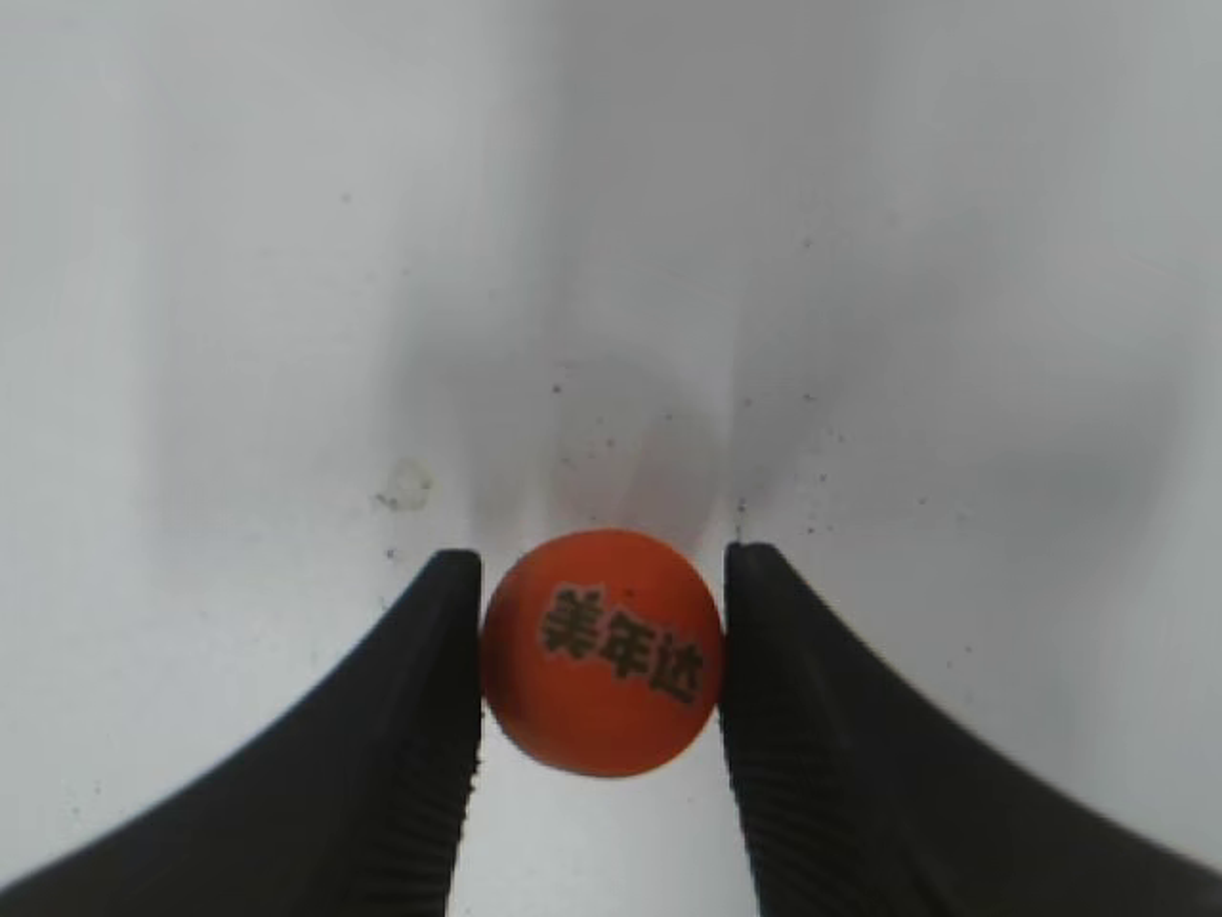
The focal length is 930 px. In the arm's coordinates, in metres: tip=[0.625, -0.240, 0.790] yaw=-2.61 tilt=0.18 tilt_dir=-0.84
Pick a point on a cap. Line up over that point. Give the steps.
Cap: at (606, 652)
Where the gripper would land: (608, 625)
Offset right in the image ≈ 0.000 m
Offset up in the image ≈ 0.006 m, after correcting for the viewing angle (in raw pixels, the point is below the landing spot)
Image right, in the arm's axes = (cos(yaw), sin(yaw)) = (cos(-2.61), sin(-2.61)) = (-0.862, -0.507)
Image up, in the arm's axes = (-sin(yaw), cos(yaw)) = (0.507, -0.862)
Move = offset right × image right + offset up × image up = 0.000 × (-0.862, -0.507) + 0.006 × (0.507, -0.862) = (0.003, -0.005) m
New position = tip + move = (0.625, -0.240) + (0.003, -0.005) = (0.628, -0.245) m
Length of the move = √(0.003² + (-0.005)²) = 0.006 m
Lined up before the move (within 0.02 m)? 0.006 < 0.02, so yes
